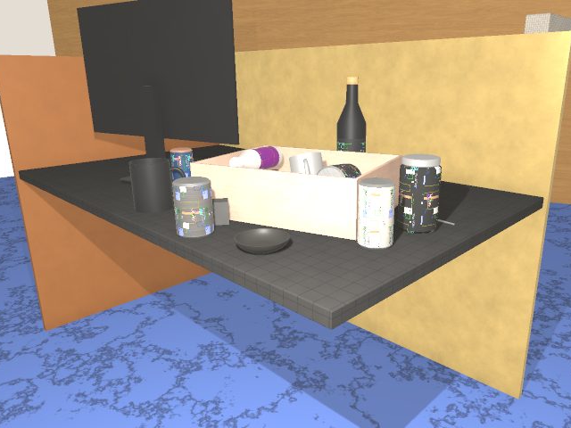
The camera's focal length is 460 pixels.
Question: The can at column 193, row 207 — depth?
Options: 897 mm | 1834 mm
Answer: 897 mm

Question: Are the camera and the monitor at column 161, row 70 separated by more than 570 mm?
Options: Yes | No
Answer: Yes

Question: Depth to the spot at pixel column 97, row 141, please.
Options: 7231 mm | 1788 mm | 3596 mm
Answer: 1788 mm

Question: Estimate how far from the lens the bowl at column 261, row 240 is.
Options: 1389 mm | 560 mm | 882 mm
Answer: 882 mm

